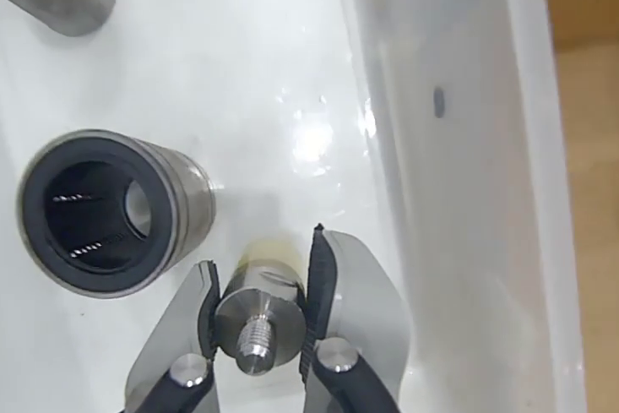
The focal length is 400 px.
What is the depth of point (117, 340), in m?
0.20
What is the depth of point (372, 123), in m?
0.18
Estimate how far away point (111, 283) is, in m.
0.13
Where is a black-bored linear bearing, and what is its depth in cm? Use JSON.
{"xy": [110, 225], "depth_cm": 16.6}
